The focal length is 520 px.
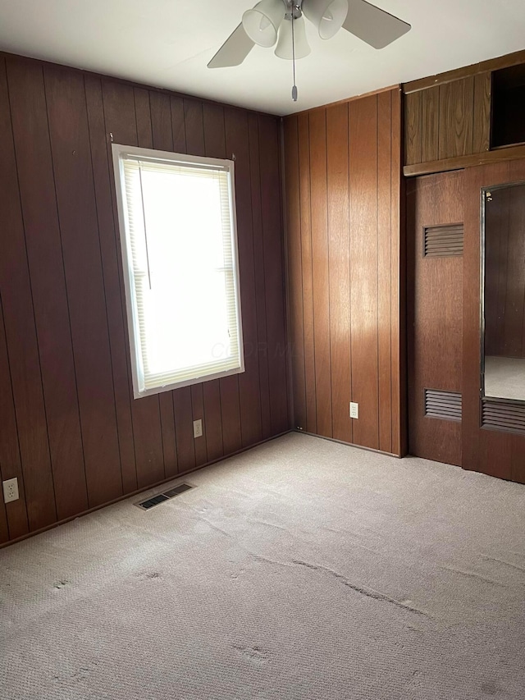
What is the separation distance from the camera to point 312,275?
3994 mm

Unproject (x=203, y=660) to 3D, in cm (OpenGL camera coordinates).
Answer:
(-22, -113, -190)

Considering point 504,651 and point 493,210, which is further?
point 493,210

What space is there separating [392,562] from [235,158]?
9.13 feet

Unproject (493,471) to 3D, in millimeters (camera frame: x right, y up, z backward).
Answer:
(1452, -763, -3281)

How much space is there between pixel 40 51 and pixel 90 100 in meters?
0.38

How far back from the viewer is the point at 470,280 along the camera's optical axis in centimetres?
323

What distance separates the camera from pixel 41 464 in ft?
9.30

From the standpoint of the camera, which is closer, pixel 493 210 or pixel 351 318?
pixel 493 210

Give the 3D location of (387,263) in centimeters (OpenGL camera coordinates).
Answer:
(85, 59, -355)

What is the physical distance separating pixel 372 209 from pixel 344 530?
6.92 ft

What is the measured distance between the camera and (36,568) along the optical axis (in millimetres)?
2533

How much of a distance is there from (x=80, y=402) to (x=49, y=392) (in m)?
0.20

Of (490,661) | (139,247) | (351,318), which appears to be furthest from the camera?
(351,318)

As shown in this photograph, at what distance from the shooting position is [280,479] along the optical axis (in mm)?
3439

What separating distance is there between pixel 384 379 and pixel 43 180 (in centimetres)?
248

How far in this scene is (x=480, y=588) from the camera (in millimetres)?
2215

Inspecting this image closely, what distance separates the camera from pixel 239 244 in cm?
378

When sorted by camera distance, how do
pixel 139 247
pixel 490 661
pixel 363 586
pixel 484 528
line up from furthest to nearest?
pixel 139 247
pixel 484 528
pixel 363 586
pixel 490 661

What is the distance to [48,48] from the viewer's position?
2531 millimetres

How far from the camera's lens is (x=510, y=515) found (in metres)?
2.80

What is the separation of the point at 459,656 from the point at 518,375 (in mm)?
1799

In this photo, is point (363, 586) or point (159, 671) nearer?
point (159, 671)
